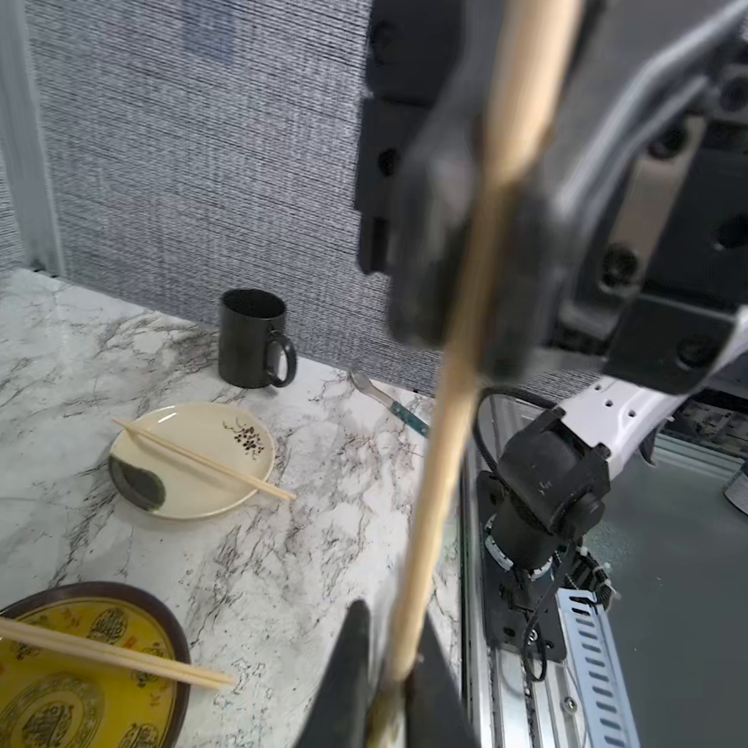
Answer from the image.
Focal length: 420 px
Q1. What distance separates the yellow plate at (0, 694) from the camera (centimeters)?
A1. 24.5 centimeters

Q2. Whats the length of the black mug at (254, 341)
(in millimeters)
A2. 118 millimeters

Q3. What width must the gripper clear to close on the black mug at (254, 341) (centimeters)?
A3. 8.4 centimeters

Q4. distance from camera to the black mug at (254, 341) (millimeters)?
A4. 497 millimeters

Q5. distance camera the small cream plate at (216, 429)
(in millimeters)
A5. 454 millimeters

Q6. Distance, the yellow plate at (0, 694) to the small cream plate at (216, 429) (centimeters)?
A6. 24.7 centimeters

